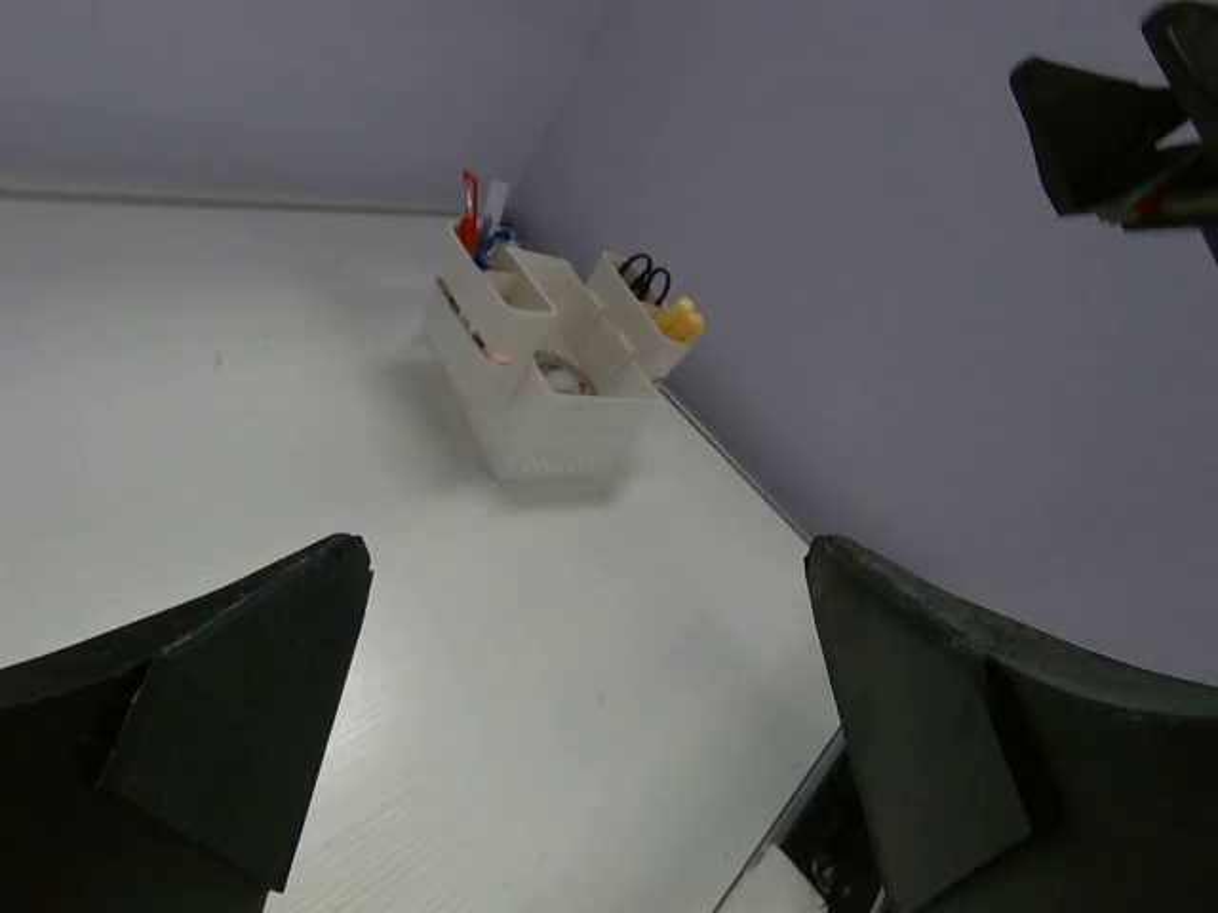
Would you mind estimating how wide the white organiser at (x=526, y=305) is? No need to be exact.
Answer:
about 19cm
What depth does the camera see the white organiser at (x=526, y=305) at? No need to be exact.
Answer:
about 59cm
Work out how far the white organiser at (x=526, y=305) is from the small black-handled scissors at (x=640, y=284). No need to be exact.
Answer:
about 16cm
